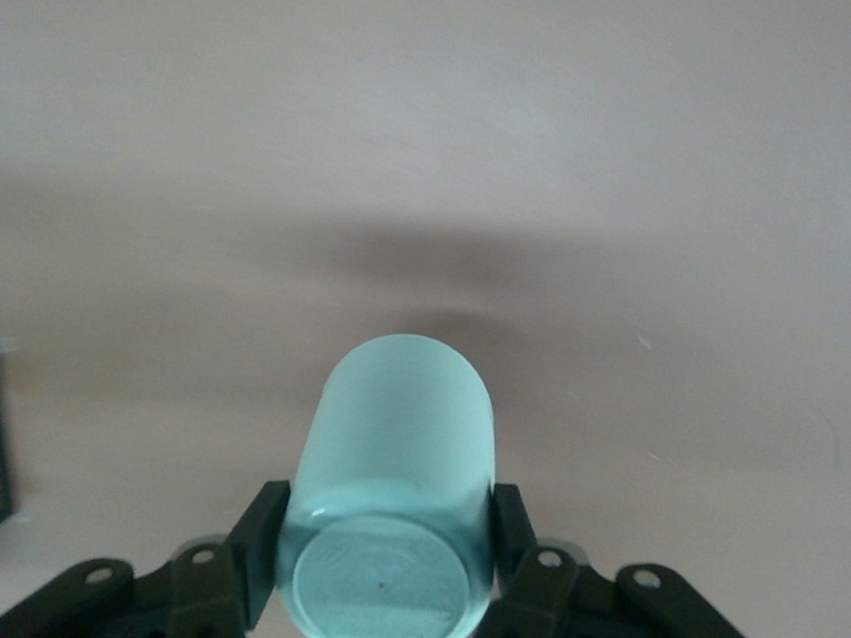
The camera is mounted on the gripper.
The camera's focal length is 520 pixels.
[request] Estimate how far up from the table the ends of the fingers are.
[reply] About 17.1 cm.
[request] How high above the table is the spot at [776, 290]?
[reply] About 0.0 cm.
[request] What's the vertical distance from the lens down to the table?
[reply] About 31.4 cm.
